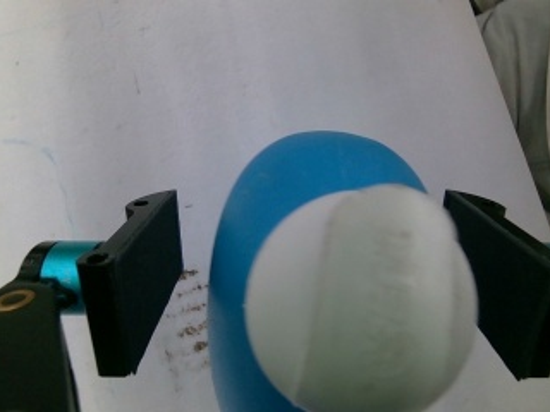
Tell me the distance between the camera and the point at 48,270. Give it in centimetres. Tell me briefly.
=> 7.7 centimeters, roughly.
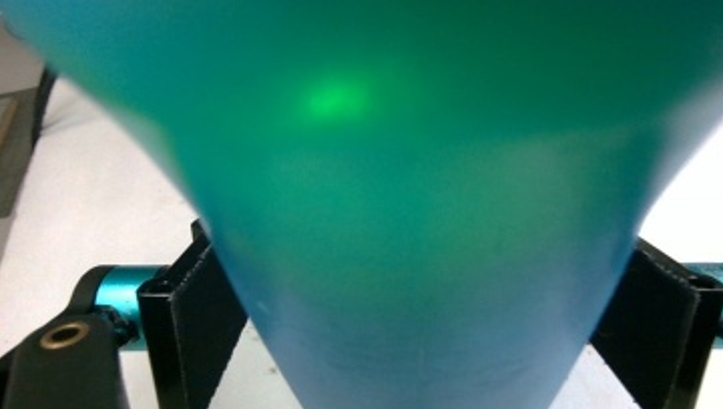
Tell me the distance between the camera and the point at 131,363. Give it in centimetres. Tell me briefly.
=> 17.1 centimeters, roughly.
